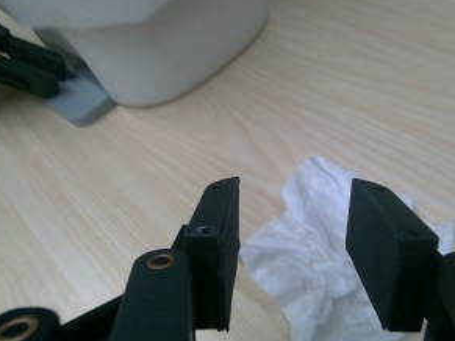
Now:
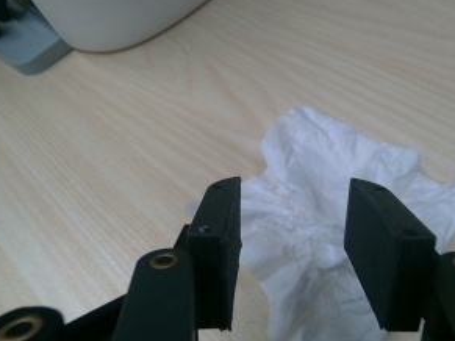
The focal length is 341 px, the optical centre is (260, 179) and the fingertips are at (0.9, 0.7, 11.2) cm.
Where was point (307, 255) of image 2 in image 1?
[322, 286]
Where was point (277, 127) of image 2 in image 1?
[295, 175]
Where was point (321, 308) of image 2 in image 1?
[334, 331]
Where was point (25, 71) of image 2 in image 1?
[78, 123]
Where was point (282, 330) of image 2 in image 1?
out of view
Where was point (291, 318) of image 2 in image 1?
[310, 338]
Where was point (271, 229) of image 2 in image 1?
[291, 263]
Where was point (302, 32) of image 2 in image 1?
[313, 88]
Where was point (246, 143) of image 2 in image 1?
[268, 188]
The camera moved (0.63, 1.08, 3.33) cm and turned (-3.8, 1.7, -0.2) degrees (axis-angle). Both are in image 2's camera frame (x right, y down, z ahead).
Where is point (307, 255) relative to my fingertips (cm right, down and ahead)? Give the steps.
In image 1: (322, 286)
Lens distortion: small
Corrected for the turn = (322, 286) rotated by (3.8, -1.7, 0.2) degrees = (310, 261)
Disparity in y = 261 − 255 = 6 px, too small to triangulate
Depth by eye ≈ 13.9 cm
Right of the camera = (x − centre x) × depth / focal length = (307 − 260) × 13.9 / 341 = 1.9 cm
Down from the camera = (y − centre y) × depth / focal length = (255 − 179) × 13.9 / 341 = 3.1 cm
From the fingertips = (right, down, depth) − fingertips = (1.9, 3.1, 13.9) − (0.9, 0.7, 11.2) = (1.0, 2.4, 2.7) cm
Between the fingers? no
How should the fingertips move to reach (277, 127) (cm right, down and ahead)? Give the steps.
In image 1: (295, 175)
Lens distortion: small
Corrected for the turn = (295, 175) rotated by (3.8, -1.7, 0.2) degrees = (285, 152)
Disparity in y = 152 − 127 = 25 px
Pixels from centre = 152 − 179 = -27 px
Depth = (focal length × move down − pixels from centre × move ahead) / disparity = (341 × 1.08 − (-27) × 3.33) / 25 = (368.28 − (-89.91)) / 25 = 458.19 / 25 = 18.3 cm
Right of the camera = (x − centre x) × depth / focal length = (277 − 260) × 18.3 / 341 = 0.9 cm
Down from the camera = (y − centre y) × depth / focal length = (127 − 179) × 18.3 / 341 = -2.8 cm
From the fingertips = (right, down, depth) − fingertips = (0.9, -2.8, 18.3) − (0.9, 0.7, 11.2) = (0.0, -3.5, 7.1) cm
Between the fingers? no
